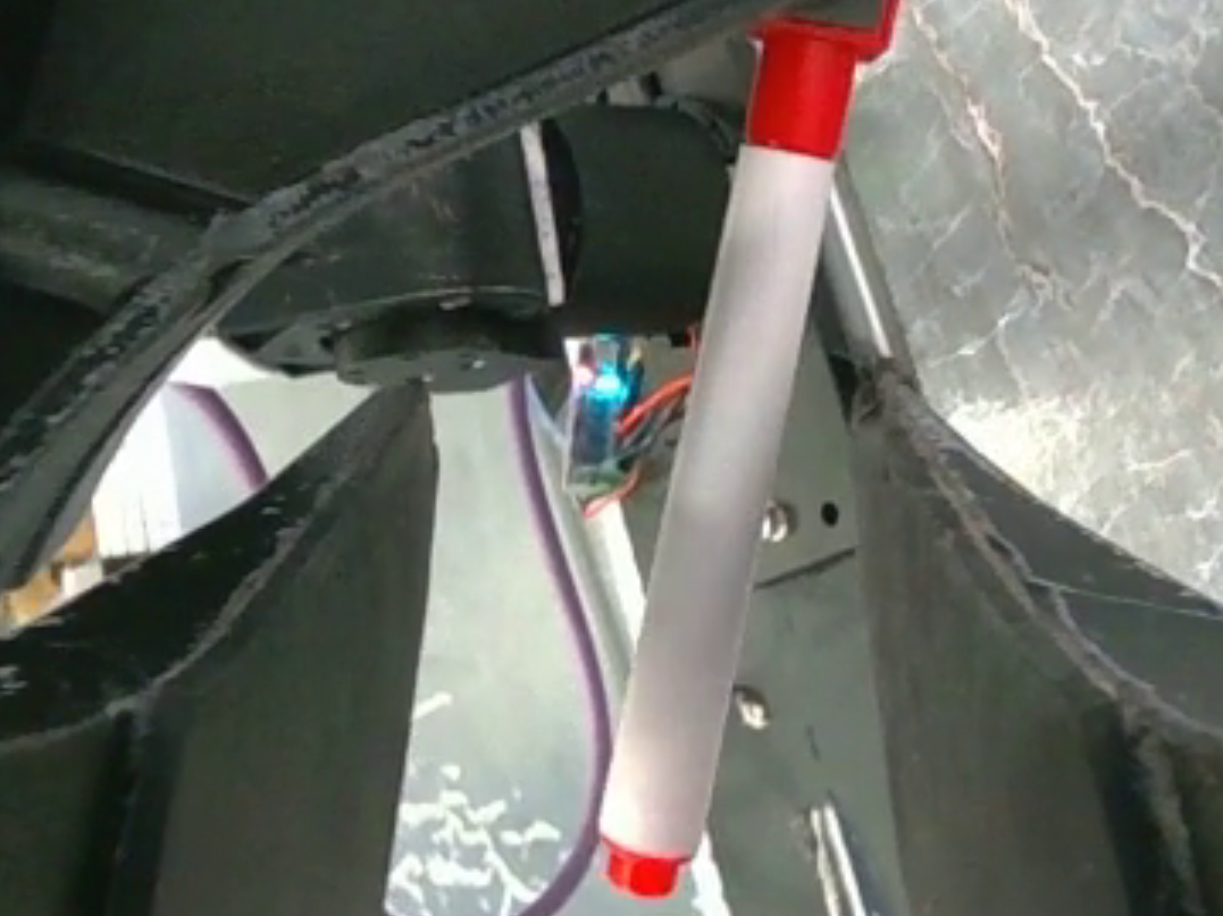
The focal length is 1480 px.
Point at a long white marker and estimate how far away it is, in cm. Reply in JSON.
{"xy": [689, 645], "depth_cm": 13.6}
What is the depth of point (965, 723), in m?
0.09
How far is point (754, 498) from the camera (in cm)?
13.6
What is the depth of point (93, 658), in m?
0.08
